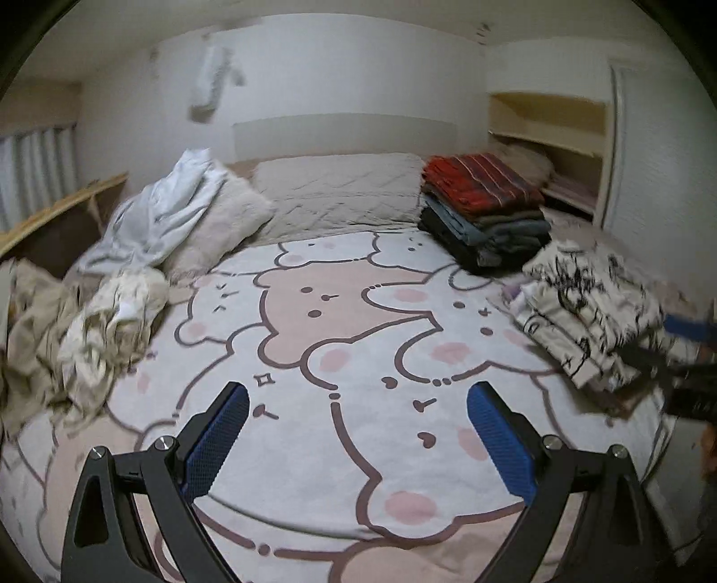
Query: Pixel (482, 474) further away than pixel (257, 390)?
Result: no
Query: Estimate the distance between the camera and pixel (345, 325).
Result: 18.2 in
Query: Depth estimate for pixel (435, 494), please.
Result: 8.8 in
Query: Taking depth into account, what's the distance between pixel (344, 151) and pixel (345, 325)?
Result: 40.0 in
Query: What depth would a depth sensor at the camera report for pixel (544, 366)?
Result: 13.7 in
Query: Work out how far pixel (344, 151) is from the camera's viewpoint.
Result: 44.9 in
